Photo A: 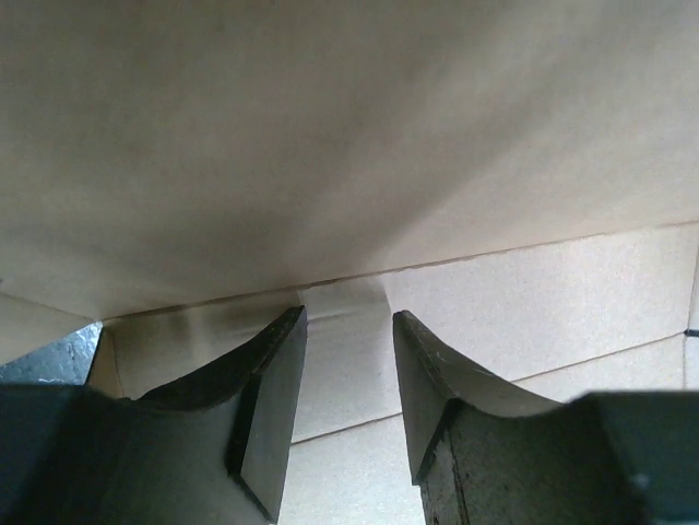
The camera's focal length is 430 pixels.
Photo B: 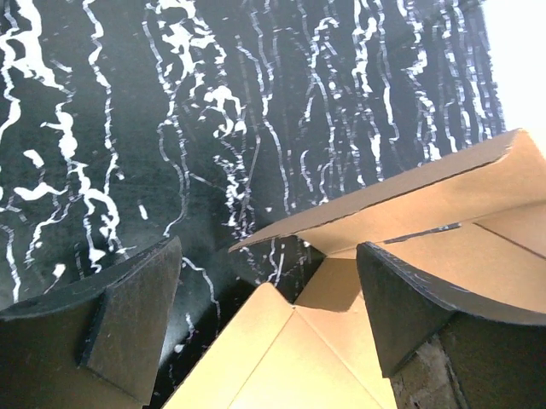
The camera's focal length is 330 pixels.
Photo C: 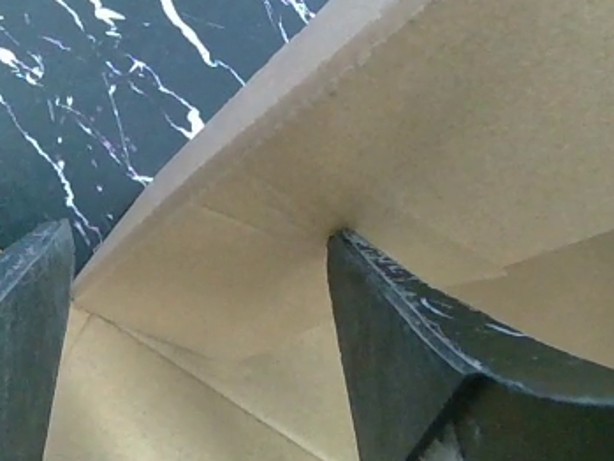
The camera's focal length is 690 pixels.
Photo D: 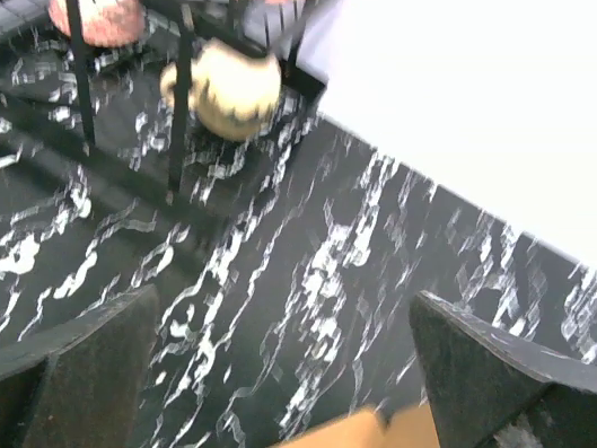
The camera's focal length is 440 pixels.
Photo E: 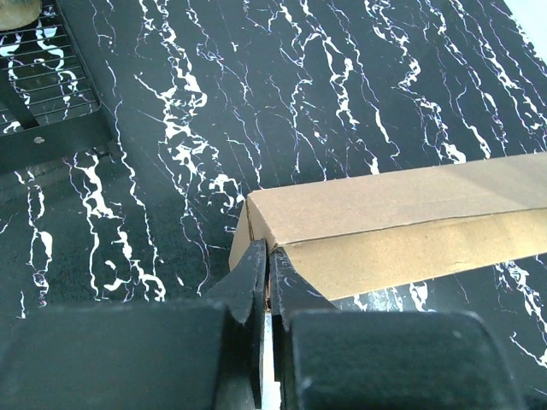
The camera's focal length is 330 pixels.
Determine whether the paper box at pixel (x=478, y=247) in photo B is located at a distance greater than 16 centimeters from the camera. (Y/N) Y
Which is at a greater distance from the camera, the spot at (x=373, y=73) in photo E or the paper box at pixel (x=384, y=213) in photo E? the spot at (x=373, y=73) in photo E
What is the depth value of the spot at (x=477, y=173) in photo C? 12.8 centimeters
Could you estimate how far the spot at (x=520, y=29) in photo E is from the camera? 56.5 centimeters
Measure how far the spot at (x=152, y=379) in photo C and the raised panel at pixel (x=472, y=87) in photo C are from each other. 14.9 centimeters
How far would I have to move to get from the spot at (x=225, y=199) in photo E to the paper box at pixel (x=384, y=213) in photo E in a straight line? 23.4 centimeters
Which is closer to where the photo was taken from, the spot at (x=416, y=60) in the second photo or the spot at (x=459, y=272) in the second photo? the spot at (x=459, y=272) in the second photo
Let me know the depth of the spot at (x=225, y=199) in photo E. 36.7 centimeters
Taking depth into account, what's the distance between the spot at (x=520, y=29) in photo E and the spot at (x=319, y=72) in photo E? 39.7 centimeters
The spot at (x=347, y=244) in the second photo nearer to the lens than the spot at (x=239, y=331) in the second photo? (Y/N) N
